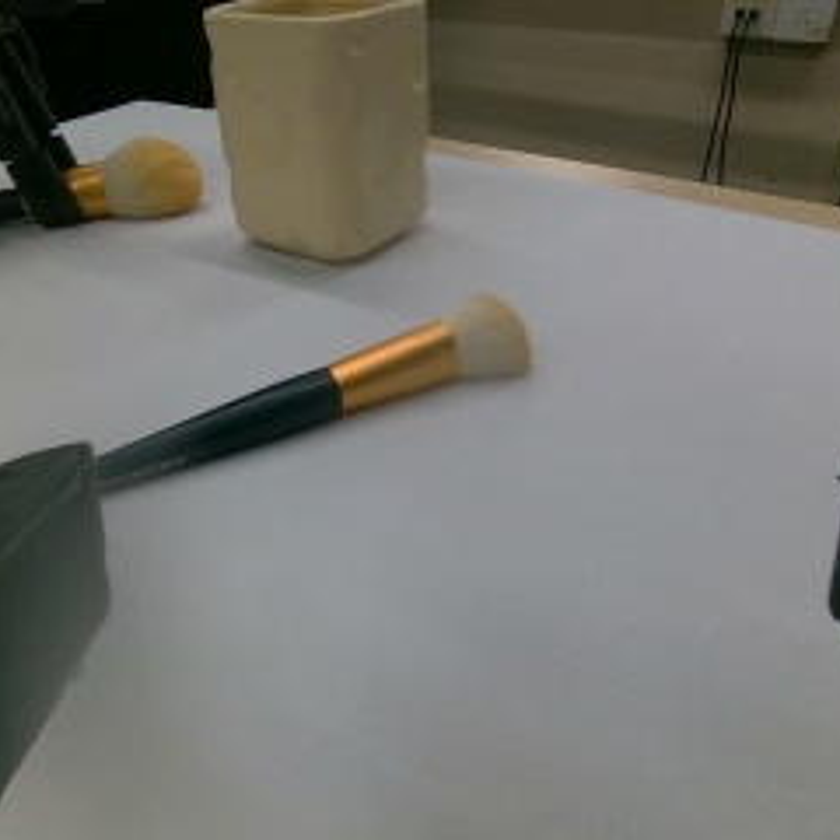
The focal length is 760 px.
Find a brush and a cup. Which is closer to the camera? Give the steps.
Brush: at (467, 344), depth ≈ 27.0 cm
Cup: at (320, 61), depth ≈ 30.8 cm
Compare the depths: 27.0 < 30.8
Closer to the camera: brush
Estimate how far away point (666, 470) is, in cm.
23.5
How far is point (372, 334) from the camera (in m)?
0.311
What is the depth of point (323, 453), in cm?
24.9
